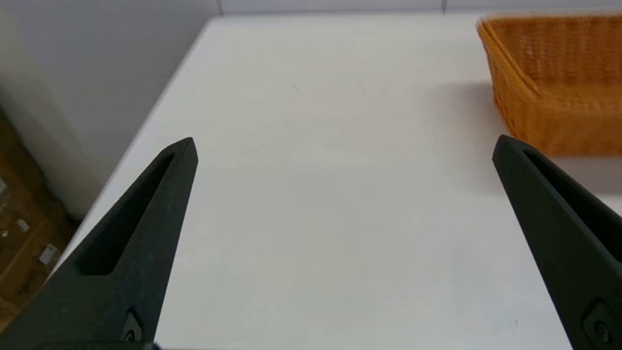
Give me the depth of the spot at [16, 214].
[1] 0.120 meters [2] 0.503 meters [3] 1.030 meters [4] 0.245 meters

[3]

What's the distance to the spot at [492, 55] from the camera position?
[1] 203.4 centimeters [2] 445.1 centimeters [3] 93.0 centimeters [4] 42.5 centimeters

[4]

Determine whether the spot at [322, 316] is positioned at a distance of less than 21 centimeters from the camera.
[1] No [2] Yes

[1]

